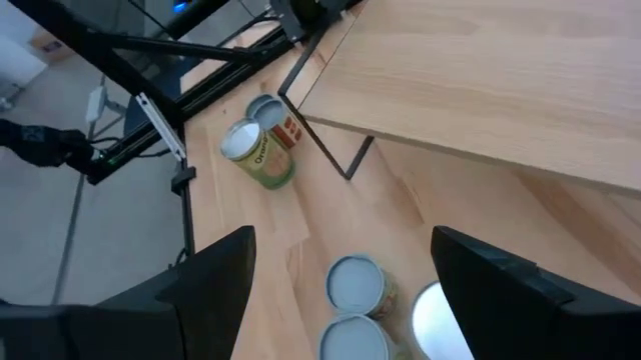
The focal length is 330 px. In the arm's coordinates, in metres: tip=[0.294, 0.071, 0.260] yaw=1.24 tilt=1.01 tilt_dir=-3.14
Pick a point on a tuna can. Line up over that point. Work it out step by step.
Tuna can: at (362, 290)
Where the gripper would land: (441, 318)
Gap right in the picture ≈ -0.076 m
Gap up in the picture ≈ 0.039 m
Picture right, in the arm's axes = (cos(yaw), sin(yaw)) = (cos(1.24), sin(1.24)) = (0.325, 0.946)
Picture up, in the arm's axes = (-sin(yaw), cos(yaw)) = (-0.946, 0.325)
Move = gap right × picture right + gap up × picture up = -0.076 × (0.325, 0.946) + 0.039 × (-0.946, 0.325) = (-0.062, -0.059) m
Target = tip + move = (0.294, 0.071) + (-0.062, -0.059) = (0.232, 0.012) m
Length of the move = √((-0.062)² + (-0.059)²) = 0.086 m
Lined up before moving (within 0.02 m)? 0.086 ≥ 0.02, so no
